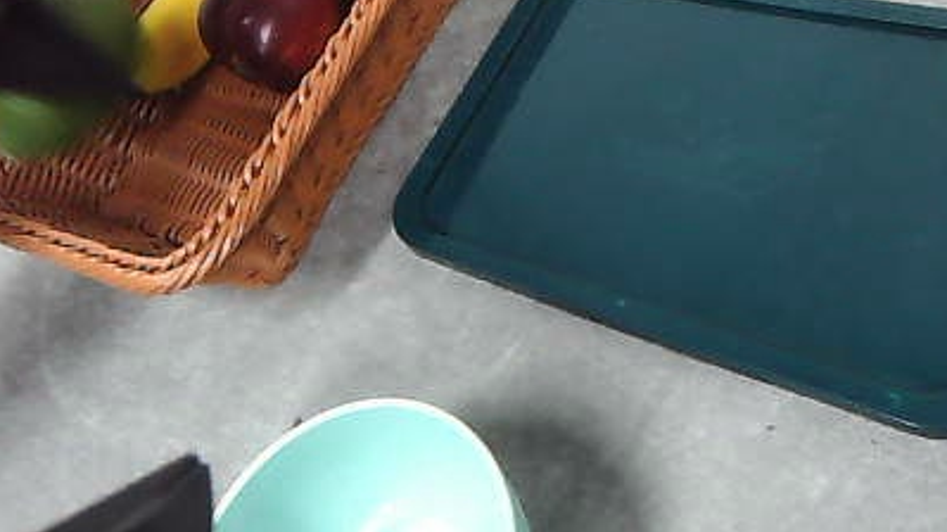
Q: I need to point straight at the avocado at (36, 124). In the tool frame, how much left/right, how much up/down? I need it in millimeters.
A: The alignment correction needed for the avocado at (36, 124) in the tool frame is 232 millimeters to the left and 47 millimeters down.
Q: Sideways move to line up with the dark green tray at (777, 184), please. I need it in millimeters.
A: 65 millimeters to the right to line up with the dark green tray at (777, 184).
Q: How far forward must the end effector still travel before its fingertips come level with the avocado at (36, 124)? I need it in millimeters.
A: Still 322 millimeters.
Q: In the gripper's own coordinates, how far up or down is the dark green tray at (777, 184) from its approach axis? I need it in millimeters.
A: The gripper's vertical error to the dark green tray at (777, 184), expressed in its own frame, is 59 millimeters down.
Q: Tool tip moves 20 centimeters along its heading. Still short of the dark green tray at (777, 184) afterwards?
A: yes
